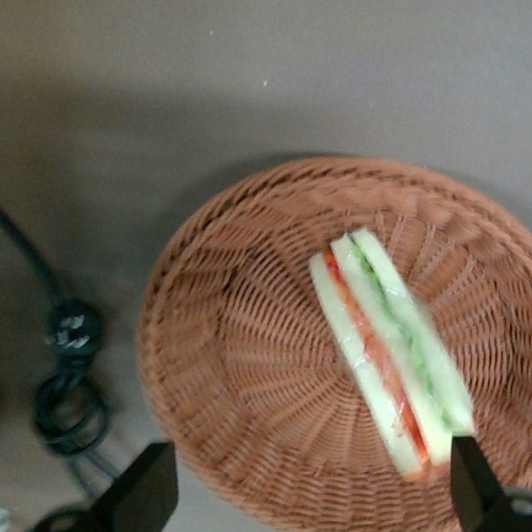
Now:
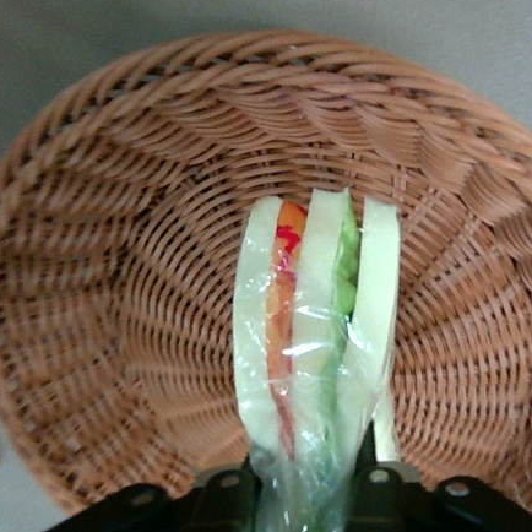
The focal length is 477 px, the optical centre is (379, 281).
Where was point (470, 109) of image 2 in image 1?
[402, 173]
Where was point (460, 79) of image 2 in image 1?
[395, 148]
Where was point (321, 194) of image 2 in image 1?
[336, 243]
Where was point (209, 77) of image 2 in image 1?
[257, 200]
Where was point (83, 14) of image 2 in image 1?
[160, 180]
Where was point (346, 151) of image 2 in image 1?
[340, 212]
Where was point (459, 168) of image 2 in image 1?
[409, 203]
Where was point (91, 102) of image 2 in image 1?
[193, 232]
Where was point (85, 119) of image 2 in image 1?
[193, 243]
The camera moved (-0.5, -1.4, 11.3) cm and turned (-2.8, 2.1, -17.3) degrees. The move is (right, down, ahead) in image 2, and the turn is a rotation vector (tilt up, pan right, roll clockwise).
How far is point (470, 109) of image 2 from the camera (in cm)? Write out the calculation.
In image 1: (402, 173)
Lens distortion: small
Corrected for the turn = (402, 173) rotated by (2.8, -2.1, 17.3) degrees = (420, 158)
Parallax in x = 420 - 470 = -50 px
Pixels from centre = 420 - 379 = 41 px
Depth = (focal length * move right - pixels from centre * move ahead) / parallax = (477 * (-0.5) - 41 * 11.3) / (-50) = (-238.5 - 463.3) / (-50) = -701.8 / (-50) = 14.0 cm
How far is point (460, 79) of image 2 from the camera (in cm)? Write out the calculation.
In image 1: (395, 148)
Lens distortion: small
Corrected for the turn = (395, 148) rotated by (2.8, -2.1, 17.3) degrees = (421, 132)
Parallax in y = 132 - 79 = 53 px
Pixels from centre = 132 - 281 = -149 px
Depth = (focal length * move down - pixels from centre * move ahead) / parallax = (477 * (-1.4) - (-149) * 11.3) / 53 = (-667.8 - (-1683.7)) / 53 = 1015.9 / 53 = 19.2 cm
